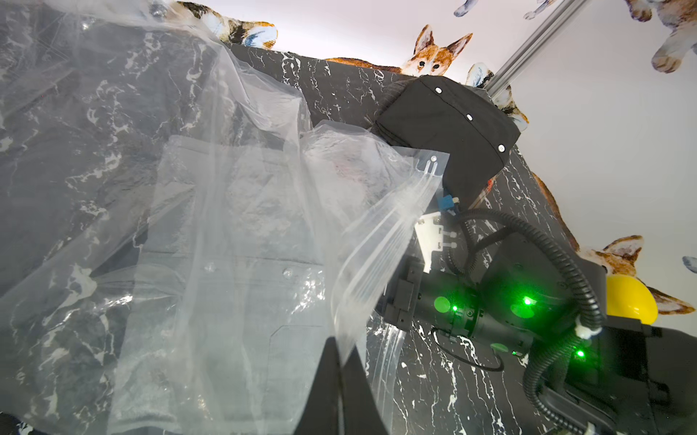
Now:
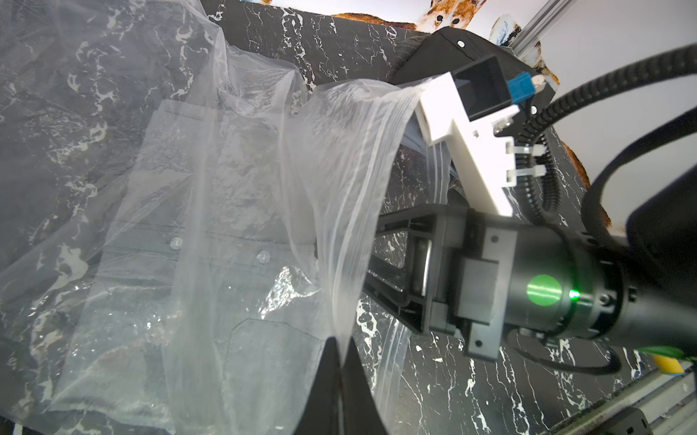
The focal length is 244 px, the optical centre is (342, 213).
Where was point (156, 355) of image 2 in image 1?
[157, 370]
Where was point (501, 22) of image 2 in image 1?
[476, 68]
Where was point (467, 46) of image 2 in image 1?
[444, 92]
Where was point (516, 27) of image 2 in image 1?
[489, 73]
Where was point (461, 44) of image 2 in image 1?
[438, 90]
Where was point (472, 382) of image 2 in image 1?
[453, 398]
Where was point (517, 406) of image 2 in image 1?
[497, 421]
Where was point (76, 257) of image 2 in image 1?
[86, 277]
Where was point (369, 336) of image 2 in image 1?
hidden
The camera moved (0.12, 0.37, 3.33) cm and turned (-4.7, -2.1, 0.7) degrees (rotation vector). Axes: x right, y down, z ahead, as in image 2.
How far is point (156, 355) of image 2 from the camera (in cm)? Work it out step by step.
In image 1: (157, 370)
Lens distortion: small, but non-square pixels can throw off triangulation
Depth by eye ≈ 23.3 cm
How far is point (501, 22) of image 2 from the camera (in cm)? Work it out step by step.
In image 1: (476, 68)
Lens distortion: small, but non-square pixels can throw off triangulation
Depth by eye ≈ 61.9 cm
